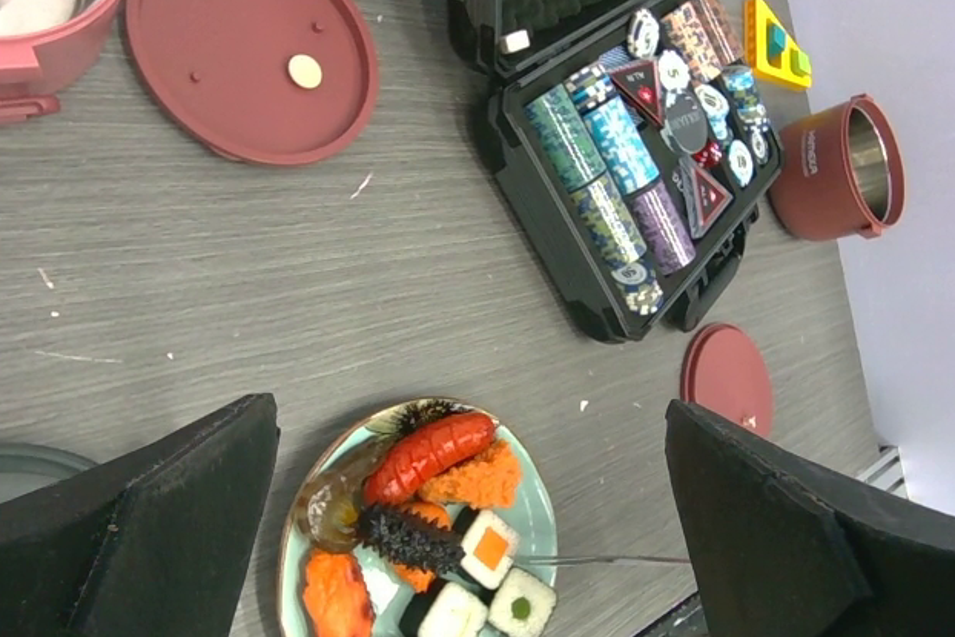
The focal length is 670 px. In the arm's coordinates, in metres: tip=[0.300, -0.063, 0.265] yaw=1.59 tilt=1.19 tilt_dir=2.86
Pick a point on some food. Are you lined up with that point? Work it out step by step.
Food: at (338, 603)
Where the gripper would land if lowered straight down: (187, 443)
Offset right in the picture ≈ 0.077 m
Offset up in the picture ≈ -0.084 m
Picture right, in the arm's axes = (cos(yaw), sin(yaw)) = (cos(1.59), sin(1.59)) = (-0.019, 1.000)
Picture up, in the arm's axes = (-sin(yaw), cos(yaw)) = (-1.000, -0.019)
Move = offset right × picture right + offset up × picture up = 0.077 × (-0.019, 1.000) + (-0.084) × (-1.000, -0.019) = (0.083, 0.079) m
New position = tip + move = (0.300, -0.063) + (0.083, 0.079) = (0.383, 0.016) m
Distance to move = √(0.083² + 0.079²) = 0.115 m
Lined up (within 0.02 m)? 0.115 ≥ 0.02, so no
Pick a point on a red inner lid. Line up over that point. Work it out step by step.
Red inner lid: at (229, 13)
Where the gripper would land if lowered straight down: (187, 443)
Offset right in the picture ≈ -0.003 m
Offset up in the picture ≈ 0.247 m
Picture right, in the arm's axes = (cos(yaw), sin(yaw)) = (cos(1.59), sin(1.59)) = (-0.019, 1.000)
Picture up, in the arm's axes = (-sin(yaw), cos(yaw)) = (-1.000, -0.019)
Move = offset right × picture right + offset up × picture up = -0.003 × (-0.019, 1.000) + 0.247 × (-1.000, -0.019) = (-0.247, -0.008) m
New position = tip + move = (0.300, -0.063) + (-0.247, -0.008) = (0.053, -0.071) m
Distance to move = √((-0.247)² + (-0.008)²) = 0.247 m
Already lined up (within 0.02 m)? 0.247 ≥ 0.02, so no
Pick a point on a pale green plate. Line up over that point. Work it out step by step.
Pale green plate: at (387, 593)
Where the gripper would land if lowered straight down: (187, 443)
Offset right in the picture ≈ 0.120 m
Offset up in the picture ≈ -0.085 m
Picture right, in the arm's axes = (cos(yaw), sin(yaw)) = (cos(1.59), sin(1.59)) = (-0.019, 1.000)
Picture up, in the arm's axes = (-sin(yaw), cos(yaw)) = (-1.000, -0.019)
Move = offset right × picture right + offset up × picture up = 0.120 × (-0.019, 1.000) + (-0.085) × (-1.000, -0.019) = (0.083, 0.122) m
New position = tip + move = (0.300, -0.063) + (0.083, 0.122) = (0.383, 0.059) m
Distance to move = √(0.083² + 0.122²) = 0.148 m
Already lined up (within 0.02 m)? 0.148 ≥ 0.02, so no
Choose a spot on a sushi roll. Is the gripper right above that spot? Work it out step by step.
Sushi roll: at (441, 623)
Where the gripper would land if lowered straight down: (187, 443)
Offset right in the picture ≈ 0.144 m
Offset up in the picture ≈ -0.102 m
Picture right, in the arm's axes = (cos(yaw), sin(yaw)) = (cos(1.59), sin(1.59)) = (-0.019, 1.000)
Picture up, in the arm's axes = (-sin(yaw), cos(yaw)) = (-1.000, -0.019)
Move = offset right × picture right + offset up × picture up = 0.144 × (-0.019, 1.000) + (-0.102) × (-1.000, -0.019) = (0.099, 0.146) m
New position = tip + move = (0.300, -0.063) + (0.099, 0.146) = (0.399, 0.083) m
Distance to move = √(0.099² + 0.146²) = 0.176 m
Lined up (within 0.02 m)? 0.176 ≥ 0.02, so no
